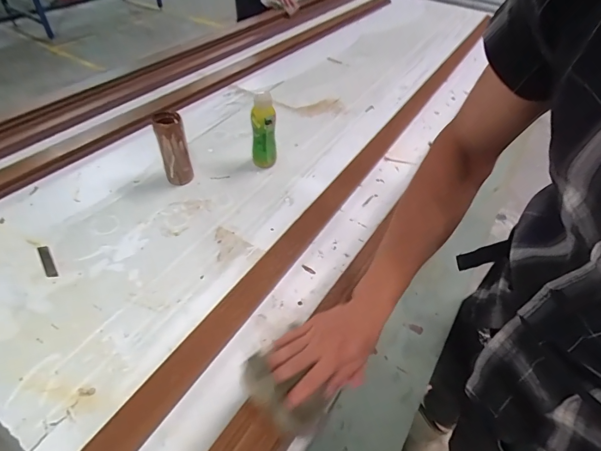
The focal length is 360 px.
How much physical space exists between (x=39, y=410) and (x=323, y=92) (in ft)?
3.81

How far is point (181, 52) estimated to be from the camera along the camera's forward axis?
135.1 centimetres

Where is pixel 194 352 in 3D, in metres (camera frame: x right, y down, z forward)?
(-0.163, 0.195, 0.557)

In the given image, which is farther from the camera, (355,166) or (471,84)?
(471,84)

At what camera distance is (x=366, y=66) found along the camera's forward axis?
4.762ft

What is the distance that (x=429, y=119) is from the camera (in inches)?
44.36

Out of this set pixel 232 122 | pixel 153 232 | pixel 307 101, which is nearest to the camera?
pixel 153 232

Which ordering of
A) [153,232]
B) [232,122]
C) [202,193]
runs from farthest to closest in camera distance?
1. [232,122]
2. [202,193]
3. [153,232]

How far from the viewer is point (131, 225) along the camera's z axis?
2.419ft

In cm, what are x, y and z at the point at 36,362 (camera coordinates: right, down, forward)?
(-39.2, 20.3, 53.7)

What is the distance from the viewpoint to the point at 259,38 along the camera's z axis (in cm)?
157.8

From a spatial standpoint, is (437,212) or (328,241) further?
(328,241)

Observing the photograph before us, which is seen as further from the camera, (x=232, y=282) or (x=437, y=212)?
(x=232, y=282)

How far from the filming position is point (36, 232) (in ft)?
2.35

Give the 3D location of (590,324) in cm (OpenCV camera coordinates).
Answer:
(22.1, 7.6, 27.6)

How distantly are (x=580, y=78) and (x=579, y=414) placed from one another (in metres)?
0.33

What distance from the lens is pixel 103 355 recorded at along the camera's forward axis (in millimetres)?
552

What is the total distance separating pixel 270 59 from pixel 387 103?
514mm

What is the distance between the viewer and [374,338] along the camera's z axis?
1.486ft

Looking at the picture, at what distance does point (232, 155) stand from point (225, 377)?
57.4 centimetres

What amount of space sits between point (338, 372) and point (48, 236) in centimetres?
62.4

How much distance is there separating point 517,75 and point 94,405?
2.098 ft

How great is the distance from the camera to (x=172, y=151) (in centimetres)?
77.6
